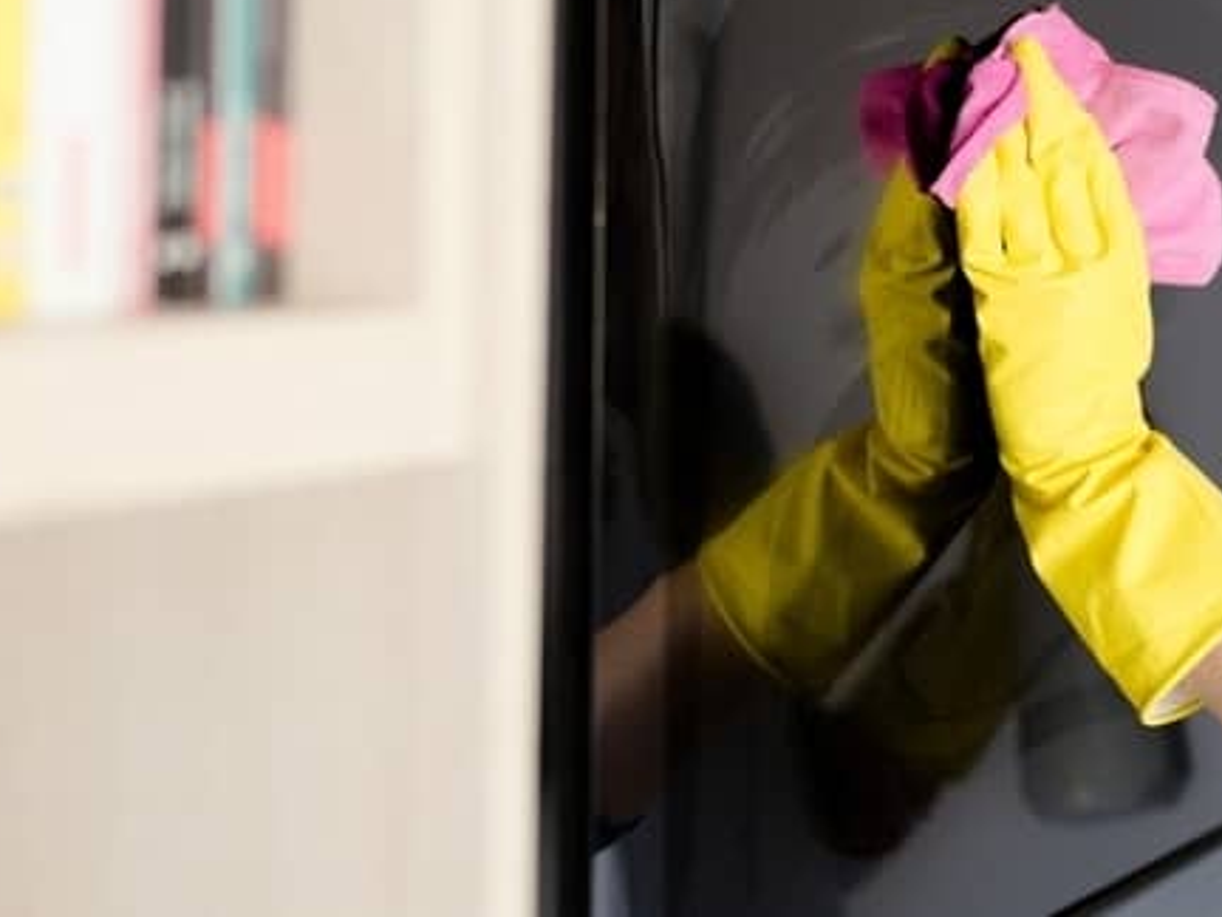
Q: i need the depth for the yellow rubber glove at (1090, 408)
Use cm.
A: Maybe 147.7 centimeters.
